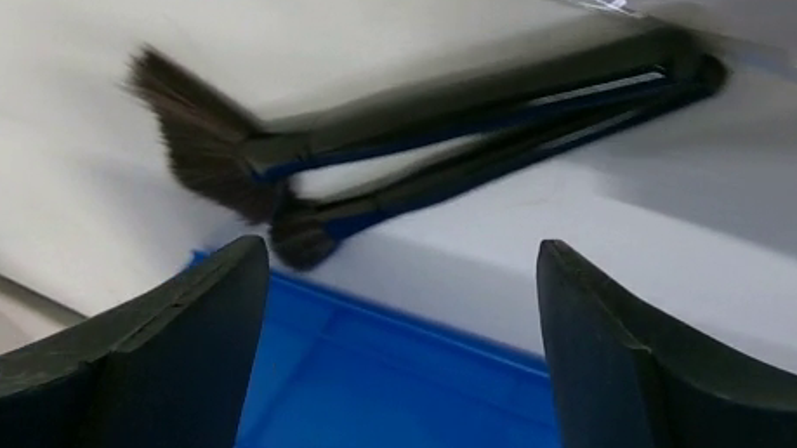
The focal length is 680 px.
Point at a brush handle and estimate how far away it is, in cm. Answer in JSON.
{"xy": [638, 65], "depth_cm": 12.3}
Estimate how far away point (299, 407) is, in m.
0.247
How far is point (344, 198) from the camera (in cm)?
21.6
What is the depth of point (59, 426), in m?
0.066
